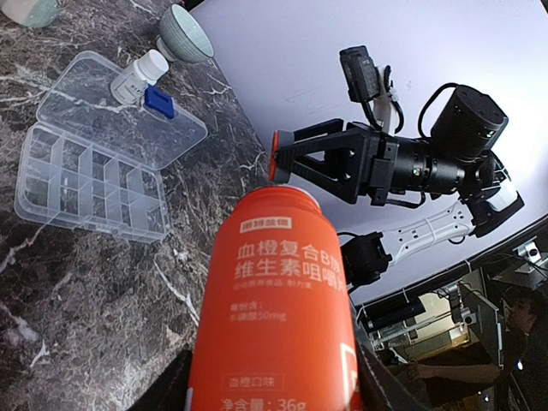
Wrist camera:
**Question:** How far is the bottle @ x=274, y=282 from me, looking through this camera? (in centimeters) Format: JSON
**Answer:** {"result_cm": 8.2}

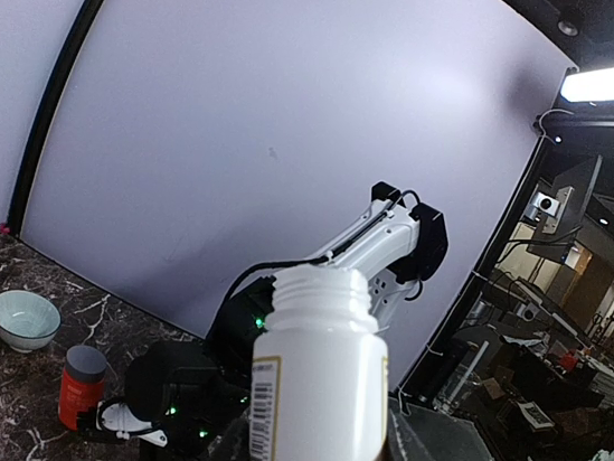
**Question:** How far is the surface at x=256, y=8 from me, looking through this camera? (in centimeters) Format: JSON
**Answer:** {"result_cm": 66.3}

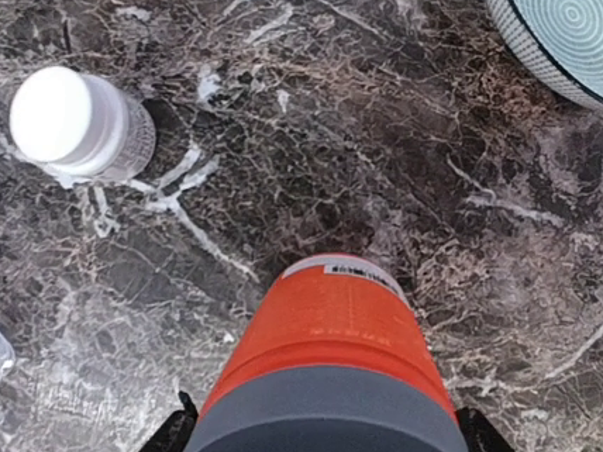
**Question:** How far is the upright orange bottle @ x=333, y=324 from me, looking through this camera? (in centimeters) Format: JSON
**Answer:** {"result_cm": 9.7}

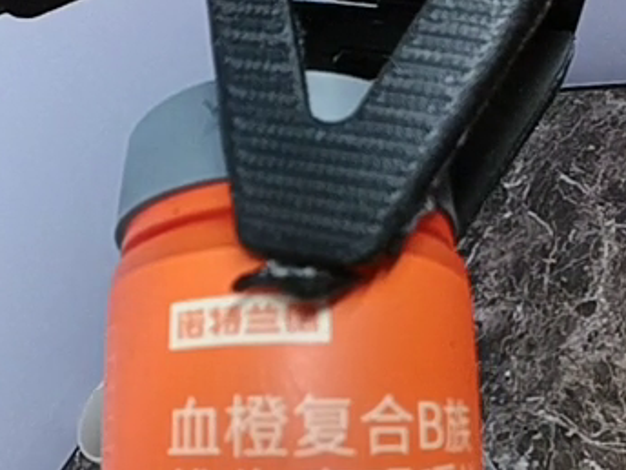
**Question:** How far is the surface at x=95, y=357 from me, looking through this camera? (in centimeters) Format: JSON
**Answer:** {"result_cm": 68.5}

